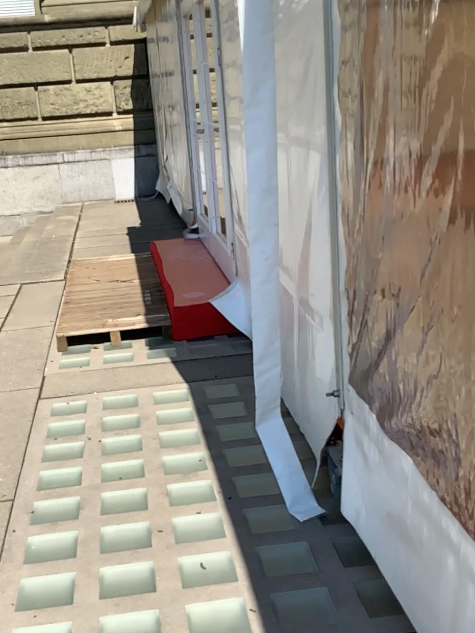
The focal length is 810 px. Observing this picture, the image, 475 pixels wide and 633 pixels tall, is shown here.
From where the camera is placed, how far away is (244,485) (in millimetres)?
3226

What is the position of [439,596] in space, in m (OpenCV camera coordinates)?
(0.48, 0.66, 1.94)

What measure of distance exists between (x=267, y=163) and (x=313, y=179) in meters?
0.18

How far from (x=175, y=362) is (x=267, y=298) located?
1886 millimetres

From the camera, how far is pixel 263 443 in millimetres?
3122

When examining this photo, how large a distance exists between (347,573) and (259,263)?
1.11 m

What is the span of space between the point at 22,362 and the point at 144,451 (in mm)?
1614

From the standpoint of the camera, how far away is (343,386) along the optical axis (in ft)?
9.57

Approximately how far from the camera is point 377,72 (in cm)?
255

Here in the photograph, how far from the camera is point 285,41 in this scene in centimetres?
305

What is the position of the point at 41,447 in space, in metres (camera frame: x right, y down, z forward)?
(-0.91, 0.61, 3.73)

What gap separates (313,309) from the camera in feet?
9.64

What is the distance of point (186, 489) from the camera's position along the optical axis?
3253mm

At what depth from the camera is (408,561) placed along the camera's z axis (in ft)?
7.30

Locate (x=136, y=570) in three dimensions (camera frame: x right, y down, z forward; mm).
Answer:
(-340, 857, 2733)

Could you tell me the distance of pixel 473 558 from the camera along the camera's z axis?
181 centimetres
